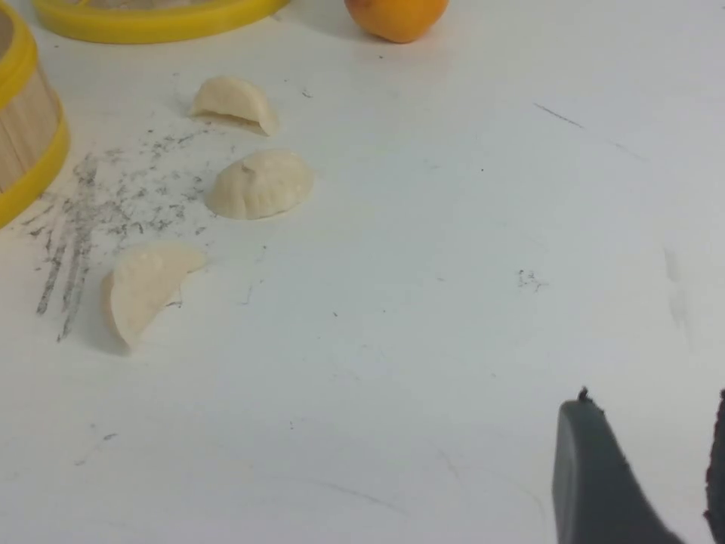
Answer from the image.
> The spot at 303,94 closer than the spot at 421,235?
no
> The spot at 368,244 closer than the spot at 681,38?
yes
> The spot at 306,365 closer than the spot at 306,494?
no
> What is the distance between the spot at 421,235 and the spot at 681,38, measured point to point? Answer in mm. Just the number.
293
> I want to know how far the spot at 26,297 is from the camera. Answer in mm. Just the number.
322
